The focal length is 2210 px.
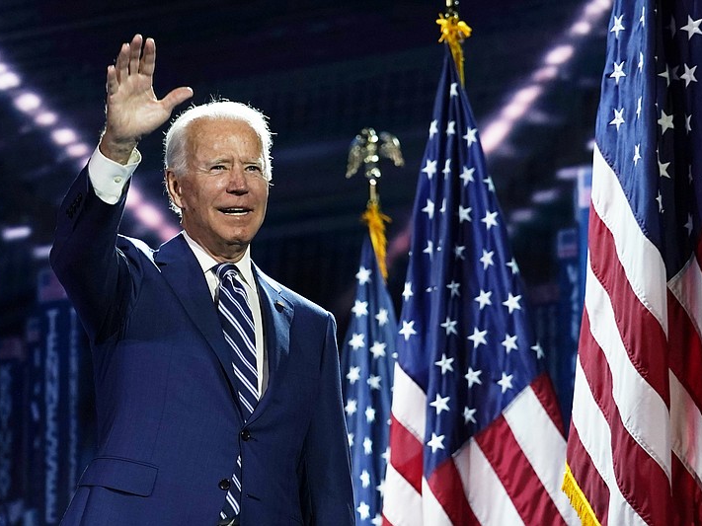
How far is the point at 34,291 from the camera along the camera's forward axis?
36.8 ft

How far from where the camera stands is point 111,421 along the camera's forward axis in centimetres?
385

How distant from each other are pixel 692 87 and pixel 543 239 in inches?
133

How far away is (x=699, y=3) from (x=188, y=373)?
282 cm

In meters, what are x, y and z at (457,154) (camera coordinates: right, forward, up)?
(0.40, 8.20, 0.40)

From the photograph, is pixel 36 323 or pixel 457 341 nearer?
pixel 457 341

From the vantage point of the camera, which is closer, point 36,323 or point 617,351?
point 617,351

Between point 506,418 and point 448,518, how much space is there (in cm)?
41

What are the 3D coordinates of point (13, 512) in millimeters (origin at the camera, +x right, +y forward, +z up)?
(-1642, 10750, -1215)

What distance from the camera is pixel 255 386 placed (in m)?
4.04

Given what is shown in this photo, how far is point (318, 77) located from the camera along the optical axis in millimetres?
10906

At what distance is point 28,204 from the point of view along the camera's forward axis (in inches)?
454

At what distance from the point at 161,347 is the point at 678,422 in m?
2.32

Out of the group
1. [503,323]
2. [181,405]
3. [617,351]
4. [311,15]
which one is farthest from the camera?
[311,15]

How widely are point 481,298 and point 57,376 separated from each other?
362 centimetres

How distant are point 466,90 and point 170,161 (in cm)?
593

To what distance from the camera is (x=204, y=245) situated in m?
4.28

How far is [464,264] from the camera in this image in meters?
7.92

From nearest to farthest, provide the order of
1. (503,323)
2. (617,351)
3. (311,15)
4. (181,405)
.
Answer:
1. (181,405)
2. (617,351)
3. (503,323)
4. (311,15)

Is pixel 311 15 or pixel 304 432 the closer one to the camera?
pixel 304 432

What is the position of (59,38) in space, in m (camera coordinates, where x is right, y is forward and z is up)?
(-1.50, 11.39, 1.15)

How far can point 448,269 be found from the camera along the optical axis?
7.81 metres

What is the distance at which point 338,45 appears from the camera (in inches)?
427
